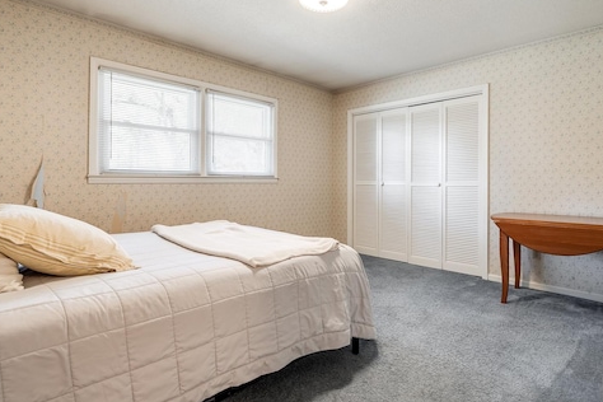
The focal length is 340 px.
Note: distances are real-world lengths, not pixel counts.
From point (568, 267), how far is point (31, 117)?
4742 millimetres

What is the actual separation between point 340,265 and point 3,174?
260 centimetres

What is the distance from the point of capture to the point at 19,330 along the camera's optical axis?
1.11 m

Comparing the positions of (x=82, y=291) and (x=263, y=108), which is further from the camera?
(x=263, y=108)

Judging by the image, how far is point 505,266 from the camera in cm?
285

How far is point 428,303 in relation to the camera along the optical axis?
2882 millimetres

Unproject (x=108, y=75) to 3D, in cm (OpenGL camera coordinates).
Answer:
(-171, 114, -310)

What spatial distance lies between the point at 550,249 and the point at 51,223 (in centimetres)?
321

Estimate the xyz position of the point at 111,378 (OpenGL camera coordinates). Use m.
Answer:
(-0.63, -0.59, -1.23)

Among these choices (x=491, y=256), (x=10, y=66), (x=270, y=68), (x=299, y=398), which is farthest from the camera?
(x=270, y=68)

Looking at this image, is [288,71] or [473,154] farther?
[288,71]

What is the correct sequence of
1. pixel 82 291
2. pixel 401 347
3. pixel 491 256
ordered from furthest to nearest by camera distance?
pixel 491 256
pixel 401 347
pixel 82 291

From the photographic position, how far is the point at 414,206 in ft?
13.7

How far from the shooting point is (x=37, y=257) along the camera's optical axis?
56.5 inches

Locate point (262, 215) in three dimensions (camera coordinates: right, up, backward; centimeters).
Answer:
(-46, -17, -426)

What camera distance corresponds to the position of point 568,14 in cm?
251

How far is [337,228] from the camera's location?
16.8 feet

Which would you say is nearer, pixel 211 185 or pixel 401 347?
pixel 401 347

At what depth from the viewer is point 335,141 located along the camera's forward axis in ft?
16.5

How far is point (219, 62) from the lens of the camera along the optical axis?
3785 mm

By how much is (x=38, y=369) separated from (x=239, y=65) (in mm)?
3534

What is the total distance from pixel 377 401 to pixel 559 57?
3348mm

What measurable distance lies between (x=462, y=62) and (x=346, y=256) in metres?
2.89
